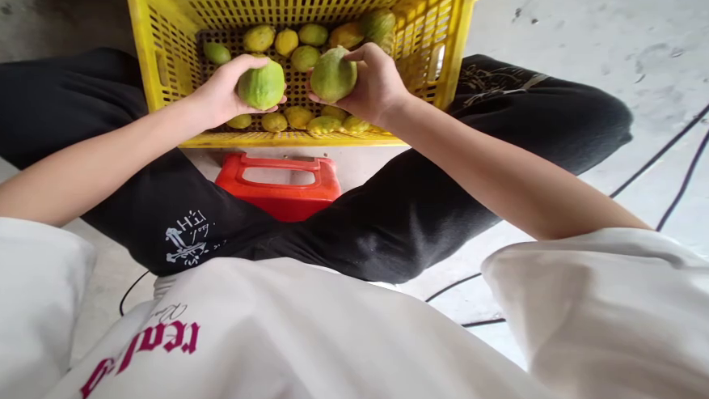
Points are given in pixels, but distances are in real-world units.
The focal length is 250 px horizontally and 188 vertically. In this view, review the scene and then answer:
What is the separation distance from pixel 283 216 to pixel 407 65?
459mm

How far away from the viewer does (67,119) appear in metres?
0.153

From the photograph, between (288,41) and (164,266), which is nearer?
(164,266)

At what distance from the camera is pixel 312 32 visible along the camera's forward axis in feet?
1.549

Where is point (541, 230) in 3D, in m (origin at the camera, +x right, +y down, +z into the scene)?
(0.140, 0.028, 0.261)

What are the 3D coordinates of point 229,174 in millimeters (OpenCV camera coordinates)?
(-264, -69, 492)

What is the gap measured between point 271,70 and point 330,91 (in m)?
0.075

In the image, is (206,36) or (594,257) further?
(206,36)

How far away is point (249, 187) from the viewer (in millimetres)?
439

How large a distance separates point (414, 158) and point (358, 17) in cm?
44.4

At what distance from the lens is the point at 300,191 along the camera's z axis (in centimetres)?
47.4

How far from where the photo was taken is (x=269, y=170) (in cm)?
67.2

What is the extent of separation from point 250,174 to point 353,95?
1.508ft

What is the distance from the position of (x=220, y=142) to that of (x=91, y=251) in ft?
0.903

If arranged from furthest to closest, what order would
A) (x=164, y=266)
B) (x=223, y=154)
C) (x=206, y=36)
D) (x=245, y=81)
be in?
(x=223, y=154) → (x=206, y=36) → (x=164, y=266) → (x=245, y=81)

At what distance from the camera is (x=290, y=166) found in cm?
58.6

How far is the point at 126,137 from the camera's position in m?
0.174

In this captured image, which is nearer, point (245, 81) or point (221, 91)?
point (221, 91)

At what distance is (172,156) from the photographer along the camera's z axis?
0.885ft

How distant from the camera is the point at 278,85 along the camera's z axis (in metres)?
0.265

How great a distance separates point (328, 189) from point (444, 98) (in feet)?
0.913

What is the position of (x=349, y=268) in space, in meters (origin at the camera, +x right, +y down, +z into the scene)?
(-0.011, 0.112, 0.347)

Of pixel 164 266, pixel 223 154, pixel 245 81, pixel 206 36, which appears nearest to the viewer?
pixel 245 81
